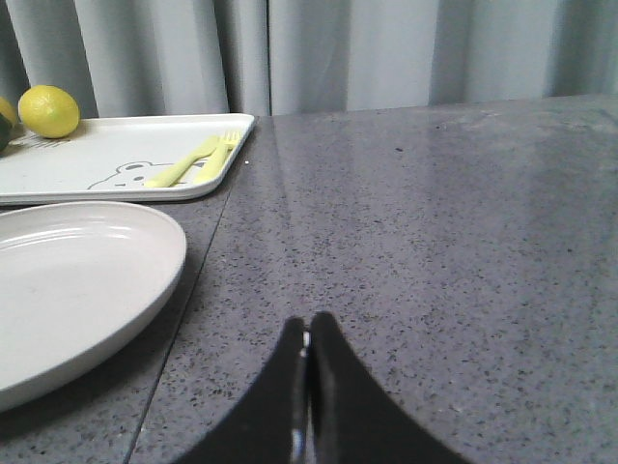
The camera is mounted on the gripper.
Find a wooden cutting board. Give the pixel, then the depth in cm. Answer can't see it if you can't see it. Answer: can't see it
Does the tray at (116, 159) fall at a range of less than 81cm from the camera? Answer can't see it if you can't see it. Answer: yes
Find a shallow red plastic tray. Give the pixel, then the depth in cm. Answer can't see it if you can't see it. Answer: can't see it
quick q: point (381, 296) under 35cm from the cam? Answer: yes
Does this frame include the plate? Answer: yes
